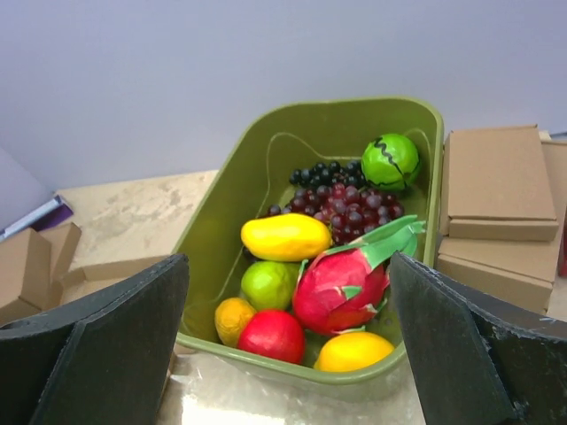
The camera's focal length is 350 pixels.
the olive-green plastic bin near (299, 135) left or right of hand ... right
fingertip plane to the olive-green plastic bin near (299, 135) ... 38.0 centimeters
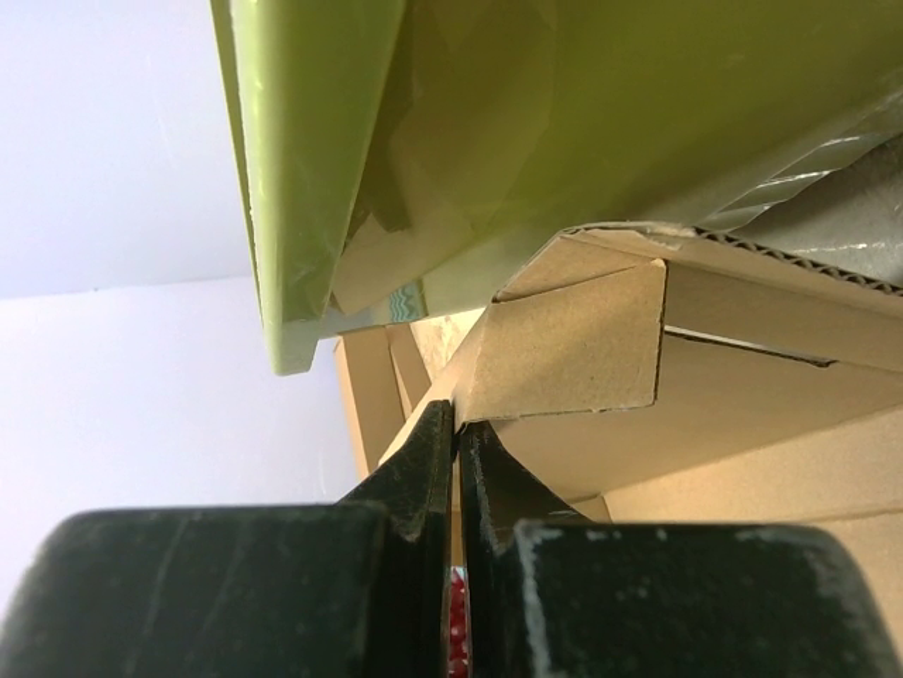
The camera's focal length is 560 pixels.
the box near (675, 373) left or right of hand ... right
